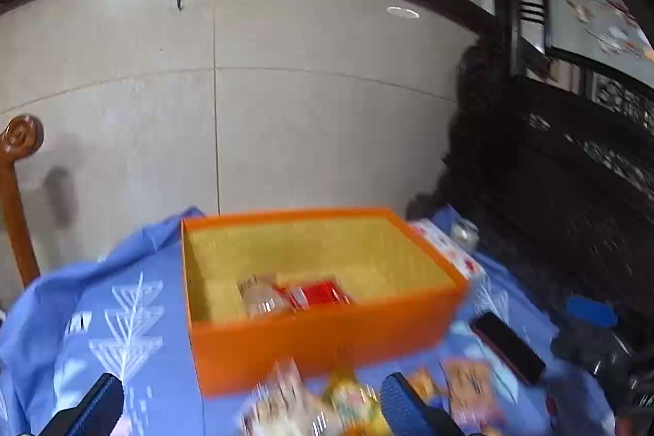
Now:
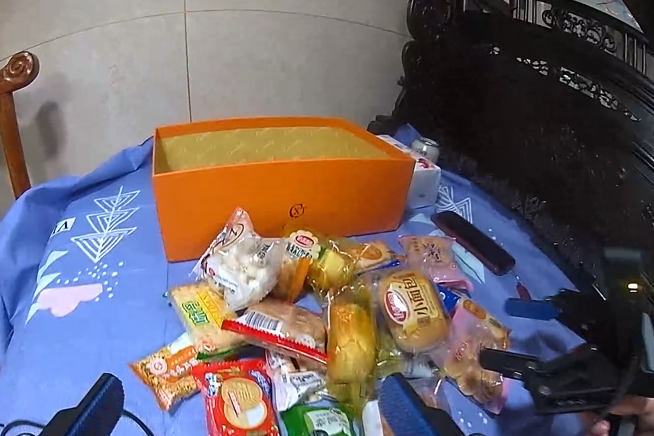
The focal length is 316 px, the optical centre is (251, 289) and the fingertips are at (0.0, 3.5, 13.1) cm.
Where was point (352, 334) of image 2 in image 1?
out of view
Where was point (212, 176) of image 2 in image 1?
[258, 331]
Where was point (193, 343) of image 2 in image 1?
out of view
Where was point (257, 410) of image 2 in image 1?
out of view
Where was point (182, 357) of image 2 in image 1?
out of view
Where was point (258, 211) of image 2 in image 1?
[304, 351]
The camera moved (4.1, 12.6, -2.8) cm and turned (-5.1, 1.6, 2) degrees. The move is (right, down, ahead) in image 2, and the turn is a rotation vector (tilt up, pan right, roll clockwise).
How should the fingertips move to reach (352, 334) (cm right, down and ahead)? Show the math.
In image 1: out of view, so can't triangulate
Depth by eye ≈ 22.2 cm
Right of the camera ≈ 7.4 cm
Down from the camera ≈ 3.3 cm
From the fingertips = (right, down, depth) - fingertips = (7.4, 3.3, 22.2) - (0.0, 3.5, 13.1) = (7.4, -0.2, 9.1) cm
Between the fingers? no
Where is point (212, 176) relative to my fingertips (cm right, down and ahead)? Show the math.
In image 1: (258, 331)
Lens distortion: small
Corrected for the turn = (258, 331) rotated by (5.1, -1.6, -2) degrees = (250, 303)
Disparity in y = 303 - 176 = 127 px
Pixels from centre = 303 - 289 = 14 px
Depth = (focal length · move down - pixels from centre · move ahead) / disparity = (316 · 12.6 - 14 · (-2.8)) / 127 = (3981.6 - (-39.2)) / 127 = 4020.8 / 127 = 31.7 cm
Right of the camera ≈ -4.1 cm
Down from the camera ≈ -11.9 cm
From the fingertips = (right, down, depth) - fingertips = (-4.1, -11.9, 31.7) - (0.0, 3.5, 13.1) = (-4.1, -15.4, 18.6) cm
Between the fingers? no
